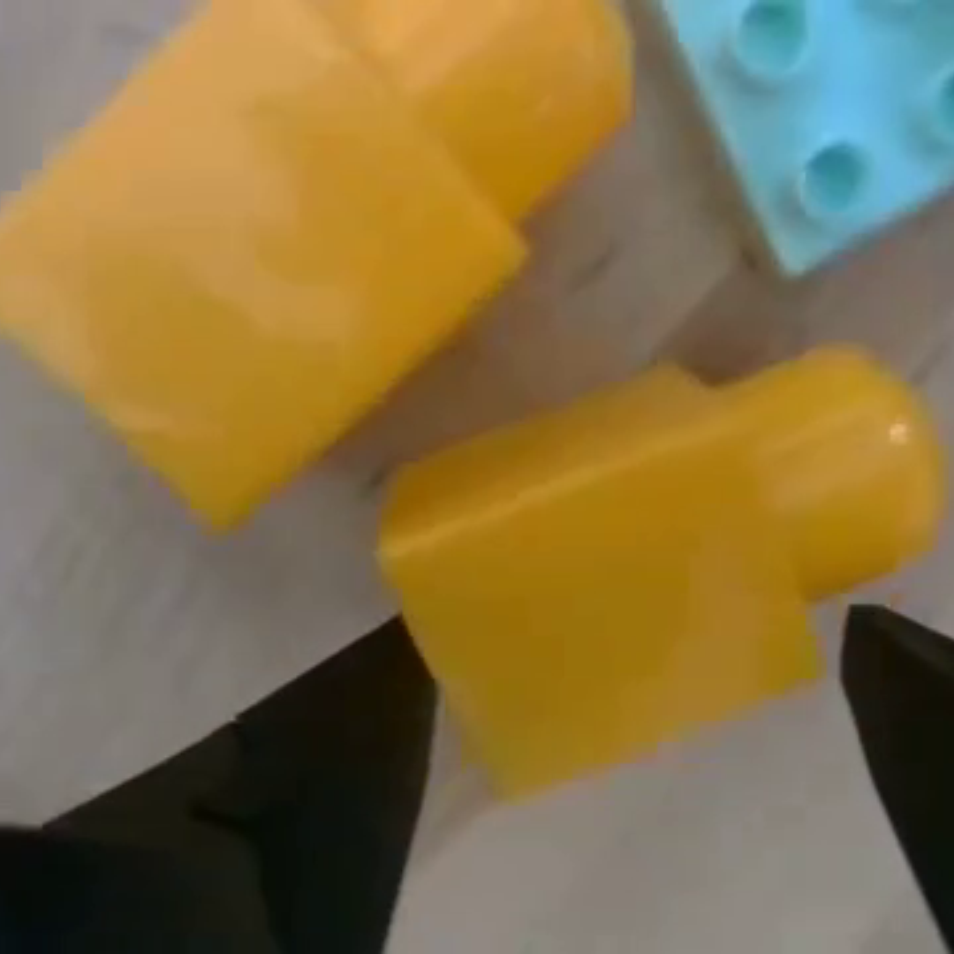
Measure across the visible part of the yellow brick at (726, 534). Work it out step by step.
Actual span ≈ 5.6 cm
Opposite edges: (419, 648), (938, 456)
Span in the image = √((938 − 419)² + (648 − 456)²) = 553 px
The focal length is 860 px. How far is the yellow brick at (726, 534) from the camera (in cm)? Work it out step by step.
Depth = focal length × actual span ÷ span in the image = 860 × 5.6 ÷ 553 = 8.7 cm
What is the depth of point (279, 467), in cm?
8.0
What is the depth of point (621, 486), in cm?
8.4
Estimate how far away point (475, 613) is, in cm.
8.7
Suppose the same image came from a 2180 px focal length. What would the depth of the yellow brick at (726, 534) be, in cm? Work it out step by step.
Depth = focal length × actual span ÷ span in the image = 2180 × 5.6 ÷ 553 = 22.1 cm
